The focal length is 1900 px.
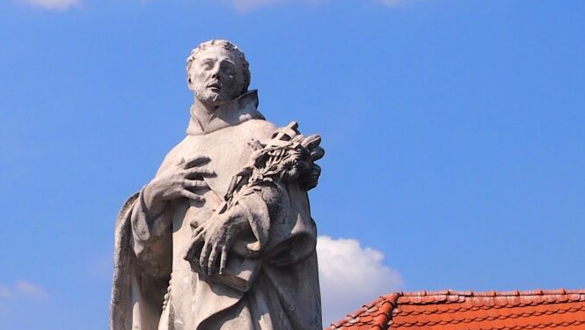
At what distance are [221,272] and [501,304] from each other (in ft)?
68.0

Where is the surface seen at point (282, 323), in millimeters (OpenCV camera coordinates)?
(-45, 738, 8855)

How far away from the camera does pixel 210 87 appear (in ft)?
30.6

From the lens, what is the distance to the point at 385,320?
28.3 m

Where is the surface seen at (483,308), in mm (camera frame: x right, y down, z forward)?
(2888, 2175, 28999)

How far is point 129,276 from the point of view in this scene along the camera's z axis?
933cm

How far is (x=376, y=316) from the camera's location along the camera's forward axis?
28568mm

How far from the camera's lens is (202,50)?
9431 millimetres

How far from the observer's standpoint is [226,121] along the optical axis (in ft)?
30.8

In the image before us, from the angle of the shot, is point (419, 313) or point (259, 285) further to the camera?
point (419, 313)

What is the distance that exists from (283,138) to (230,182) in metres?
0.33

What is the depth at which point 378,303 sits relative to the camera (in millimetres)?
29090

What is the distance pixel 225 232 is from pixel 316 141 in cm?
67

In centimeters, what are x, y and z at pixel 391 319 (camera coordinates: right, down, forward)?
(148, 231, 2849)

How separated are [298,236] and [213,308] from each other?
52cm

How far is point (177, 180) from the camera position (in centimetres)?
913

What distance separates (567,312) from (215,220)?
2068 centimetres

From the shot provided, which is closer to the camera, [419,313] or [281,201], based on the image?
[281,201]

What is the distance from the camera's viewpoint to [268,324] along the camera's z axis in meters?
8.78

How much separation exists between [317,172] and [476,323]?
19.9 m
